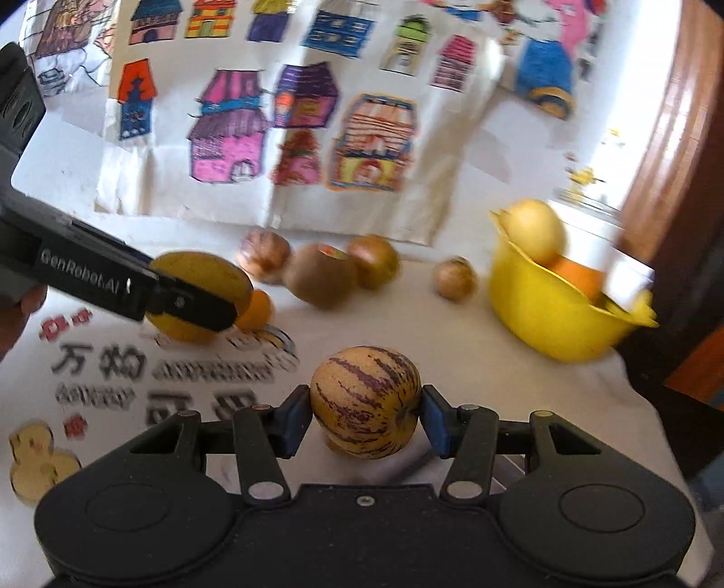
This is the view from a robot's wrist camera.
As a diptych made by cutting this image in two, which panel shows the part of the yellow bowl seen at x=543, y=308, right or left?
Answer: right
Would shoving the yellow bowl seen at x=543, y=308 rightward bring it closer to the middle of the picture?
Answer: no
